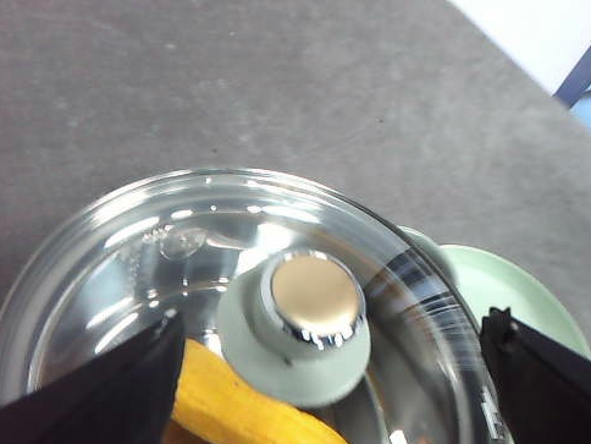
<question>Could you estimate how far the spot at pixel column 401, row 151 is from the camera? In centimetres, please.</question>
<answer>Looks like 64.5 centimetres.</answer>
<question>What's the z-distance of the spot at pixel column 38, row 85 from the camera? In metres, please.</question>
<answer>Somewhere near 0.532 metres.</answer>
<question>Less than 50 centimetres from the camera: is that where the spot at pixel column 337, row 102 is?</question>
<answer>Nope.</answer>
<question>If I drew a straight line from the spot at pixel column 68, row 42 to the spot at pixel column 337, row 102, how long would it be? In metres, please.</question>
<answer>Around 0.296 metres.</answer>
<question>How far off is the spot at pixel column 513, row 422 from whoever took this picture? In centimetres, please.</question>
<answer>The camera is 11.3 centimetres from the spot at pixel column 513, row 422.</answer>
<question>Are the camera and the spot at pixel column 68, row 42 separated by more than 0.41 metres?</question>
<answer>Yep.</answer>
